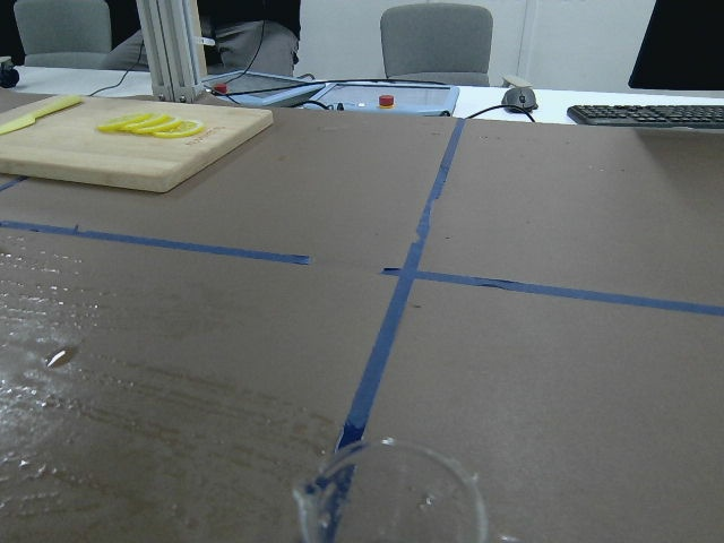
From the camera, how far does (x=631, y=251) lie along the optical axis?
38.1 cm

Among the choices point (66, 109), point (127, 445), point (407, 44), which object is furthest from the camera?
point (407, 44)

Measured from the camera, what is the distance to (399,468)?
22.1 centimetres

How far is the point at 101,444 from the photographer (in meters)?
0.232

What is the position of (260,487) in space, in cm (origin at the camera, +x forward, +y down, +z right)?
(21.4, 8.9, -4.2)

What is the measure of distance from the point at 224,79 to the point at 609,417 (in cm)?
120.8

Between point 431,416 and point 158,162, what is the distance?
37.8 centimetres

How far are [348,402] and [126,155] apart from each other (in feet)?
1.262

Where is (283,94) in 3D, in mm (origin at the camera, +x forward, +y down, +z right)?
(1108, -371, -169)

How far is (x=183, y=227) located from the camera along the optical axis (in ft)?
1.367

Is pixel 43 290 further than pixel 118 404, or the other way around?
pixel 43 290

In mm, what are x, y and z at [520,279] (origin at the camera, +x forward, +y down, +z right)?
(349, 7, 105)

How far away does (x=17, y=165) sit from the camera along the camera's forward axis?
506 mm

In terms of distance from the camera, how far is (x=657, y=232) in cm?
40.7

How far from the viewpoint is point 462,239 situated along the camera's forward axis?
39.9 cm

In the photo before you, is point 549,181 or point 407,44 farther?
point 407,44

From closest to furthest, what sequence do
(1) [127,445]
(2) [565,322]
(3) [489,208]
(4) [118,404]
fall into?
(1) [127,445] < (4) [118,404] < (2) [565,322] < (3) [489,208]

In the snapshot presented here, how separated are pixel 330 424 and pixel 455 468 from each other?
5.9cm

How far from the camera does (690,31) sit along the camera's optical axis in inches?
25.07

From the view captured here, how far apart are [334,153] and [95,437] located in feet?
1.313

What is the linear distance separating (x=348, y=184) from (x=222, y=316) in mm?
220

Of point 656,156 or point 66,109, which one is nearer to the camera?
point 656,156

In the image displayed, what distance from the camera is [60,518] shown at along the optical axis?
0.201 metres
